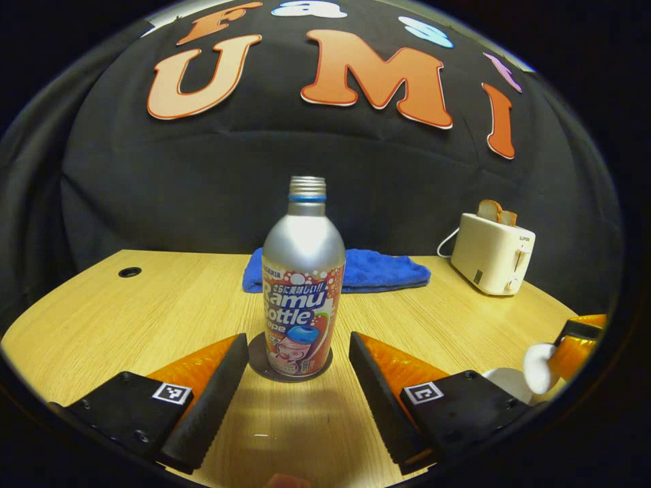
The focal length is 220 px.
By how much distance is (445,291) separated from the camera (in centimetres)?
35.6

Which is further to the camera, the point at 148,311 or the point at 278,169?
the point at 278,169

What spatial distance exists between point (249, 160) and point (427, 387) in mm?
431

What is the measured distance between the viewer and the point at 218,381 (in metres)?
0.08

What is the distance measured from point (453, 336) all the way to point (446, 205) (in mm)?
399

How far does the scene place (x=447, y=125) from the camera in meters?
0.38

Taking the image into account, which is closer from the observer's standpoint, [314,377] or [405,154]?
[314,377]

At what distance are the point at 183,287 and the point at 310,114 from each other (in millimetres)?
417

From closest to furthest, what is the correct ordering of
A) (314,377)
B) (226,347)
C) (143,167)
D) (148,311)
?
(226,347) → (314,377) → (148,311) → (143,167)

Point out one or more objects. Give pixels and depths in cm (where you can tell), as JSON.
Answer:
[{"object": "dark round coaster", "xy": [260, 367], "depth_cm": 15.9}, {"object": "wooden table", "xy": [131, 318], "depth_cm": 17.8}, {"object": "lid", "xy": [539, 369]}, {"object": "white toaster", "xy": [492, 253]}, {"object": "folded blue towel", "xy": [383, 272], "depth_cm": 37.2}, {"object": "white teacup", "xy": [505, 382]}]

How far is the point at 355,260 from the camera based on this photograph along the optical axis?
412mm

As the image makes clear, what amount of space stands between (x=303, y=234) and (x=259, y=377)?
148 mm

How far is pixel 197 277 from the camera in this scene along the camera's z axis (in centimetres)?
32.2

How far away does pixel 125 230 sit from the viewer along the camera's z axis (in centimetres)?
36.0

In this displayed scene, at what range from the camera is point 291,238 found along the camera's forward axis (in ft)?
0.39

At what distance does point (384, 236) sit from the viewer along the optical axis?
496 millimetres

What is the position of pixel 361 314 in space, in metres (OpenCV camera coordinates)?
(0.050, 0.106, 0.273)

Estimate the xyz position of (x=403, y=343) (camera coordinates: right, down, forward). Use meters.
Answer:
(0.095, 0.128, 0.216)
